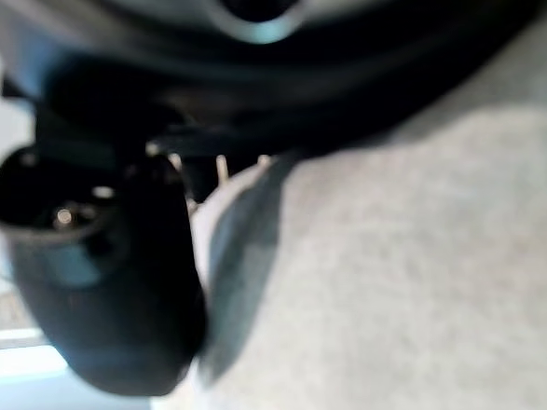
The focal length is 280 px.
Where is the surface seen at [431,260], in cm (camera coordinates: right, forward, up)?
(3.5, 6.1, -1.2)

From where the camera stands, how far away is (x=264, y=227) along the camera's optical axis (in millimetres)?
91

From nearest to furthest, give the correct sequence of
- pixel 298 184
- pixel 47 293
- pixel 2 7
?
1. pixel 2 7
2. pixel 47 293
3. pixel 298 184

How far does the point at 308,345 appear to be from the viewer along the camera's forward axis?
0.238 ft

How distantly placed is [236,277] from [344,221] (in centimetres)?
4.2

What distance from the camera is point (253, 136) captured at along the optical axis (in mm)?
69

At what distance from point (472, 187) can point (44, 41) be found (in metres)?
0.085

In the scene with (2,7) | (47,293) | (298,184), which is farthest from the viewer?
(298,184)

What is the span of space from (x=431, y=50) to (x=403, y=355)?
61 millimetres

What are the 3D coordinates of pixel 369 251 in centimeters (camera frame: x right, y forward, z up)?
(2.4, 6.9, -1.1)

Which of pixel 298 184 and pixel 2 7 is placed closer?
pixel 2 7

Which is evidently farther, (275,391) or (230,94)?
(275,391)

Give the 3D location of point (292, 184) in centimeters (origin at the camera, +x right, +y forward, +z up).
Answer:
(0.6, 8.9, 0.6)

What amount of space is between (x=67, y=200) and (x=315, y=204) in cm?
6.3

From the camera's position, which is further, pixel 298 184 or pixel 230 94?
pixel 298 184

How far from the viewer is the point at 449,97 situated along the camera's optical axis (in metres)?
0.059

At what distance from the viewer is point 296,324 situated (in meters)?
0.076

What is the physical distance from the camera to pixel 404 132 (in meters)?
0.065

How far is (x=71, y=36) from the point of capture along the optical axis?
4.6 centimetres

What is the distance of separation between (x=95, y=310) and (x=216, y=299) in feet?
0.126

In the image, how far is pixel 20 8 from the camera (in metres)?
0.044

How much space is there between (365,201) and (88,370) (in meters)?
0.092

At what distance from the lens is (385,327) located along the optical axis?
0.206 feet
